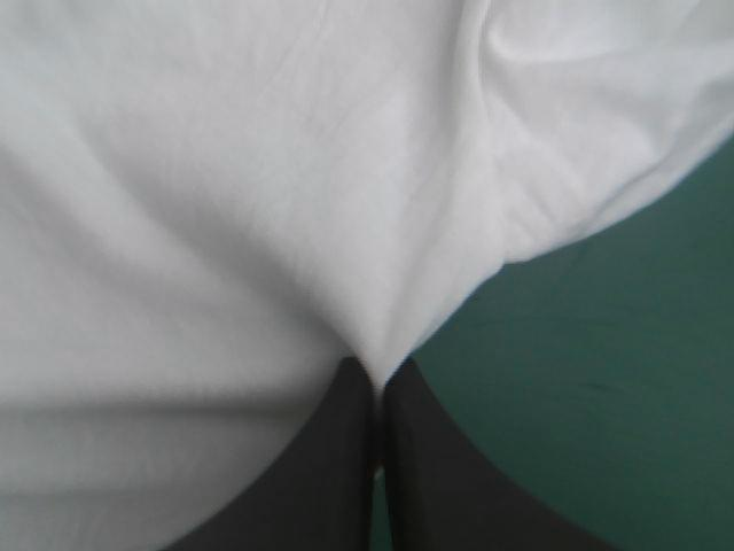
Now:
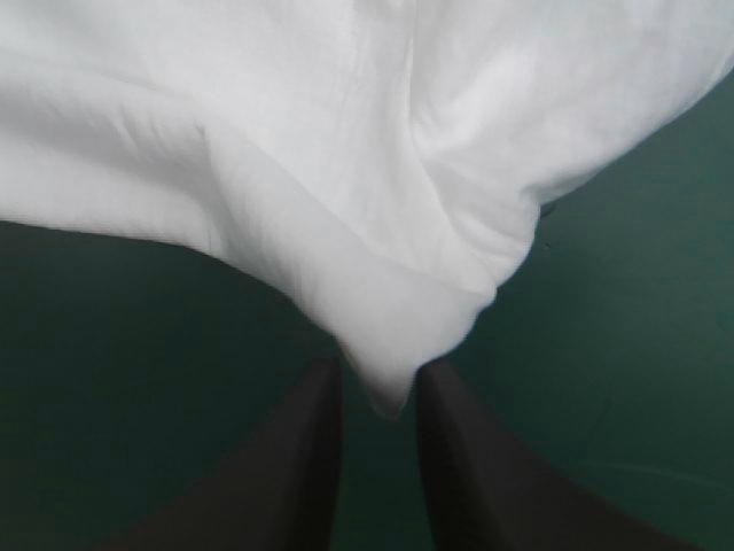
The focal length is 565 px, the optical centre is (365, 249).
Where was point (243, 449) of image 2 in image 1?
on the gripper
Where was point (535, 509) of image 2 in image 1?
on the gripper
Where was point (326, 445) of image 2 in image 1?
on the gripper
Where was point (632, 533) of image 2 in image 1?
on the gripper
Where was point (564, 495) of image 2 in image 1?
on the gripper
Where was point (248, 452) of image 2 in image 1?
on the gripper
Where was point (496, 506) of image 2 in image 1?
on the gripper
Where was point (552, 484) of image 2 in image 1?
on the gripper
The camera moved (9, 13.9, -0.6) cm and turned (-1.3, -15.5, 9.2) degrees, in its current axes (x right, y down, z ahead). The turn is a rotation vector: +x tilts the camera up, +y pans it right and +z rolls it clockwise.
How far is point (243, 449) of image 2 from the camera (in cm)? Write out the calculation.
In image 1: it moves with the camera, so can't triangulate
Depth by eye ≈ 8.4 cm
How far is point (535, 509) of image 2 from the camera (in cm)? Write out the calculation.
In image 1: it moves with the camera, so can't triangulate
Depth by eye ≈ 6.7 cm
